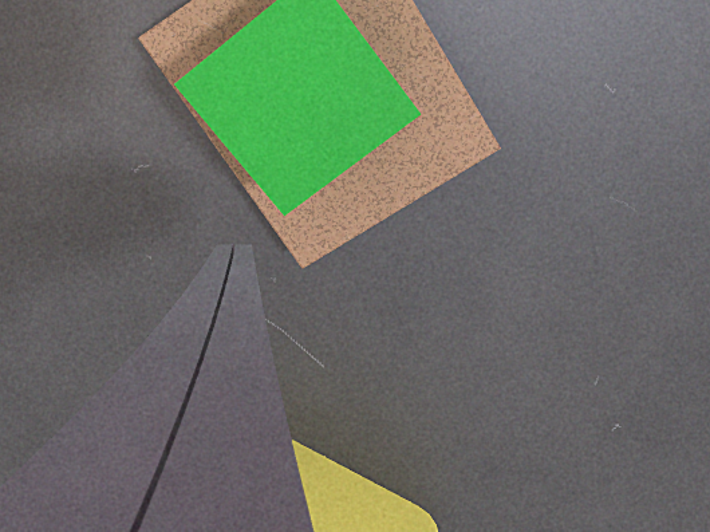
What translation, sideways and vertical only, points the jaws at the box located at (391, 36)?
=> right 4.7 cm and up 3.9 cm
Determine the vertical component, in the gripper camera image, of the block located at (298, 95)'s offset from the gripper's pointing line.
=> up 2.7 cm
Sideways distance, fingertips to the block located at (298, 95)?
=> right 1.4 cm
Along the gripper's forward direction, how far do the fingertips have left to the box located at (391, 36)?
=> 9.6 cm
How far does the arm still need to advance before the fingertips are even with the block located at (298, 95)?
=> 4.8 cm
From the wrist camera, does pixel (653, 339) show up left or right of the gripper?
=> right
